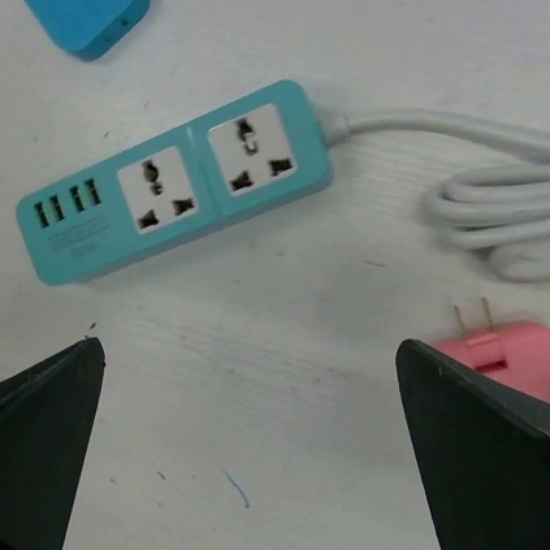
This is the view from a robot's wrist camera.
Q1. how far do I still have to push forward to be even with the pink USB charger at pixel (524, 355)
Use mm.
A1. The axial distance from the jaws to the pink USB charger at pixel (524, 355) is 43 millimetres.

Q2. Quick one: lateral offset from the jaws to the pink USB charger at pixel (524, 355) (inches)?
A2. The sideways correction needed to align the end effector with the pink USB charger at pixel (524, 355) is 4.9 inches right.

